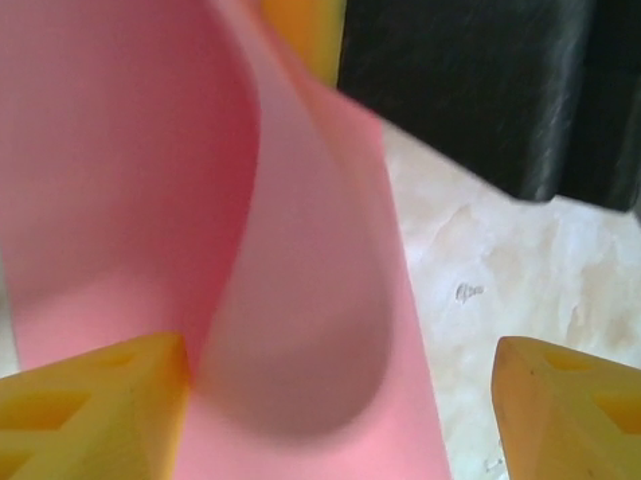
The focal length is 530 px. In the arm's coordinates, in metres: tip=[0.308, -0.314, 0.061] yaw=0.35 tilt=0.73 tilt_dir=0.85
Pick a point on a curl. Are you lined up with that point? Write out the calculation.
Curl: pixel (313, 297)
Going straight down, the gripper lands at: (226, 287)
Error right in the picture ≈ 0.024 m
Error up in the picture ≈ -0.009 m
Picture right, in the arm's axes = (cos(yaw), sin(yaw)) = (cos(0.35), sin(0.35)) = (0.939, 0.343)
Picture up, in the arm's axes = (-sin(yaw), cos(yaw)) = (-0.343, 0.939)
Move = error right * picture right + error up * picture up = 0.024 * (0.939, 0.343) + (-0.009) * (-0.343, 0.939) = (0.026, 0.000) m
New position = tip + move = (0.308, -0.314) + (0.026, 0.000) = (0.334, -0.314) m
Length of the move = sqrt(0.026^2 + 0.000^2) = 0.026 m
Lined up (within 0.02 m)? 0.026 >= 0.02, so no
